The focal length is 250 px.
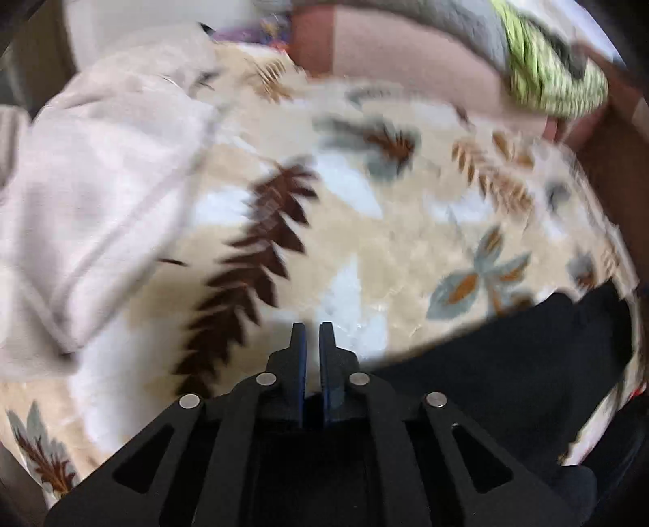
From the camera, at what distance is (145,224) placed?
0.454 ft

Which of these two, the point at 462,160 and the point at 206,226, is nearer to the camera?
the point at 206,226

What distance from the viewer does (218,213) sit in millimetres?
168

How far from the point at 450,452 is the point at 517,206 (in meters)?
0.311

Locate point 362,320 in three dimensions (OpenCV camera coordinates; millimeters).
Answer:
(30, 32, 141)

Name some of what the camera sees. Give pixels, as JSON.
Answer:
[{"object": "pants", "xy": [527, 365]}]

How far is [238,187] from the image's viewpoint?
0.184 metres

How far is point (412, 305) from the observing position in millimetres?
150

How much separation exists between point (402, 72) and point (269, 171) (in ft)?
1.465

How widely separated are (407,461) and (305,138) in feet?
0.812

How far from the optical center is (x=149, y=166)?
13.5cm

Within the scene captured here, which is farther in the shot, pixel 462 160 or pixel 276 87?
pixel 276 87

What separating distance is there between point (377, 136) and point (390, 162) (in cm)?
4.5

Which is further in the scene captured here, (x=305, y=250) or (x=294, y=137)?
(x=294, y=137)

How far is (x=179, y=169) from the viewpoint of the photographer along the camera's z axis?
5.84 inches

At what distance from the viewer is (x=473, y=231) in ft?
0.643

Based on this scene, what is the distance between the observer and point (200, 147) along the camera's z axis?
157mm

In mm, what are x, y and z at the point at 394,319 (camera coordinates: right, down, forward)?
(50, 33, 143)
